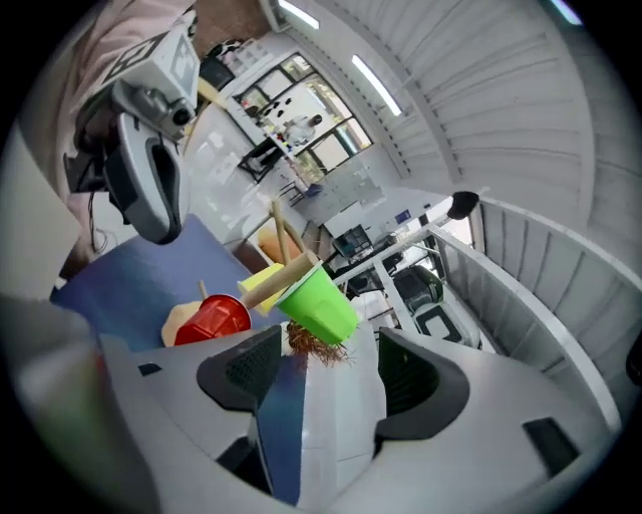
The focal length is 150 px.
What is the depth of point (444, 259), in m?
0.932
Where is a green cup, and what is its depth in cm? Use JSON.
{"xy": [313, 302], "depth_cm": 13.5}
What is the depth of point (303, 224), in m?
3.721
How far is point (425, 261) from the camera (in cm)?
497.4
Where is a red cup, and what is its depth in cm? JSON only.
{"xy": [222, 316], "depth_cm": 13.2}
